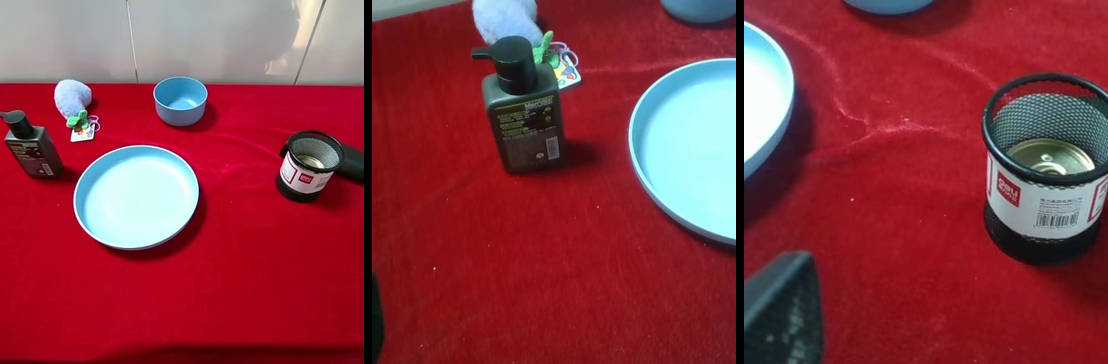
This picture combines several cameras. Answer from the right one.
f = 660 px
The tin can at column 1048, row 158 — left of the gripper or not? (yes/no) no
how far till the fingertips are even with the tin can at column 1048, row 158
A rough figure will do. around 300 millimetres
